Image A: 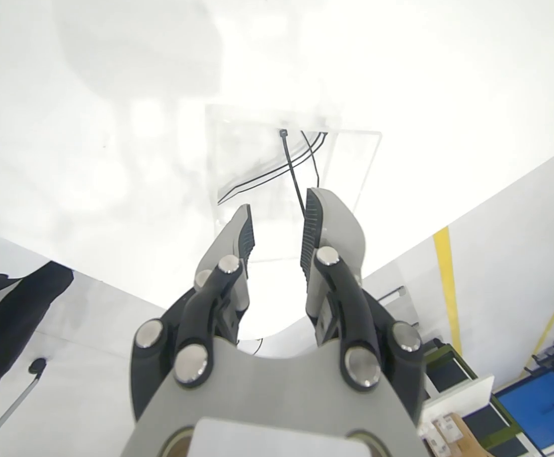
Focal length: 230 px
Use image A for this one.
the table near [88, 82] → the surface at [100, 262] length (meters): 0.127
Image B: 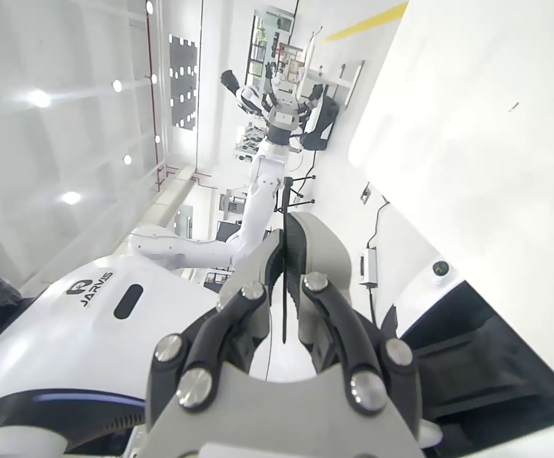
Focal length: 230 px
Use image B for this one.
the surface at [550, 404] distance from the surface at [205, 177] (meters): 7.594
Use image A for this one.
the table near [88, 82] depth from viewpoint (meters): 0.108
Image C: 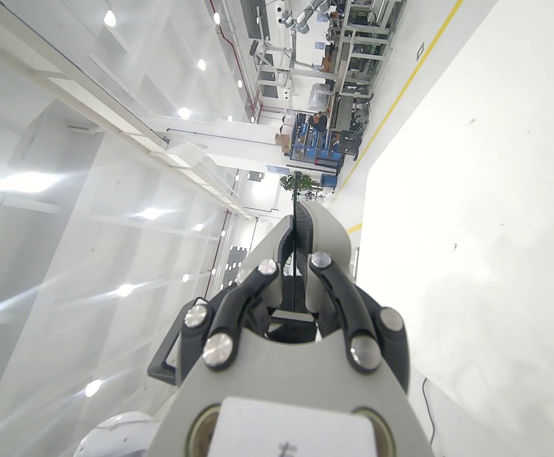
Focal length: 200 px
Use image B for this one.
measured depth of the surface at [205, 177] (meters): 7.220
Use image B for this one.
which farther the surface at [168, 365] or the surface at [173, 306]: surface at [173, 306]
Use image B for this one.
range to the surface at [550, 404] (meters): 0.435
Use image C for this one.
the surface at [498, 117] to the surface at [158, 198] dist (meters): 7.954
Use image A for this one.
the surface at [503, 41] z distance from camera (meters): 0.146
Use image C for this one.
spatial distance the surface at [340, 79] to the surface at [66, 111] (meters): 6.823
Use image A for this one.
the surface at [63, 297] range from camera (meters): 1.045
